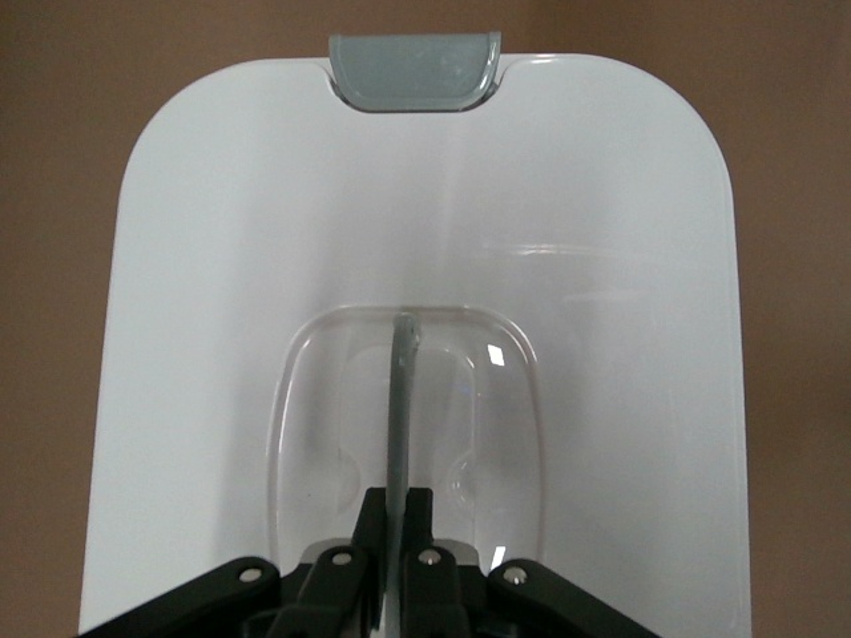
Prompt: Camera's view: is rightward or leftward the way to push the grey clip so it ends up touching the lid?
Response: Leftward.

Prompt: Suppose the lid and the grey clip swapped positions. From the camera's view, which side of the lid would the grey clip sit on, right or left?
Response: Left.

